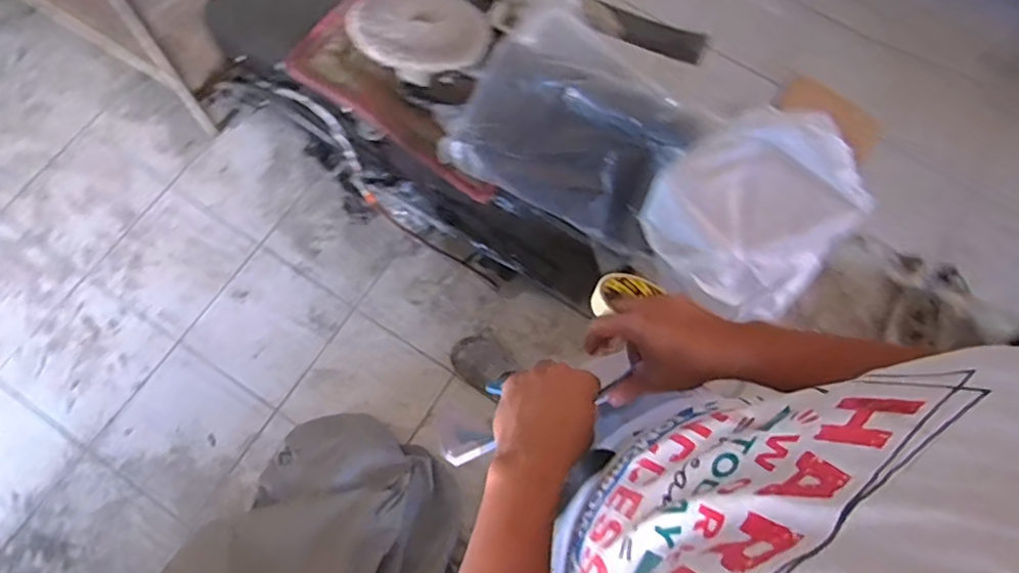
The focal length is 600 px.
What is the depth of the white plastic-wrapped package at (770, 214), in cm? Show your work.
Edge pixels: (830, 118), (684, 281)
Real size ≈ 33.8 cm
Size in pixels = √((830 - 684)² + (281 - 118)²) = 219 px
Depth = focal length · real size / size in pixels = 600 · 33.8 / 219 = 92.6 cm
